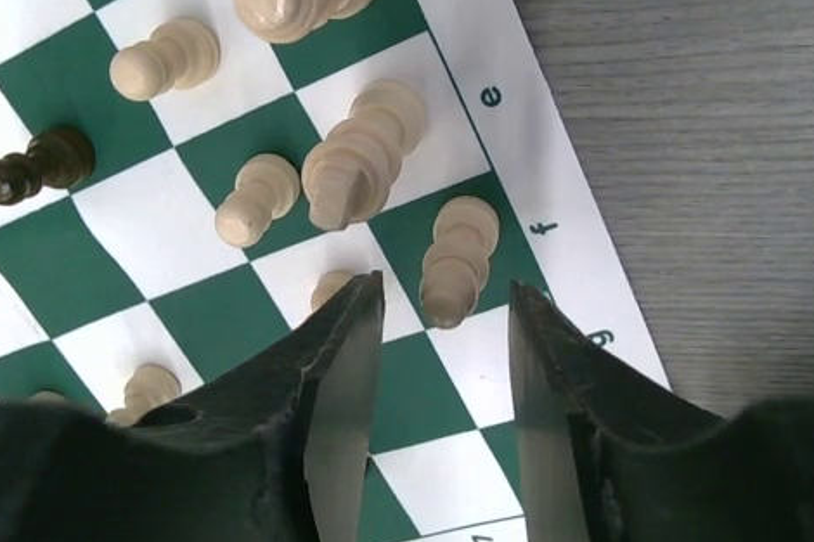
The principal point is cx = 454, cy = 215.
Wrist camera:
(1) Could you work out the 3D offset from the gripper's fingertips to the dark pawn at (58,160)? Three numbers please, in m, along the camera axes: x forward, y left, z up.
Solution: [0.019, 0.096, 0.032]
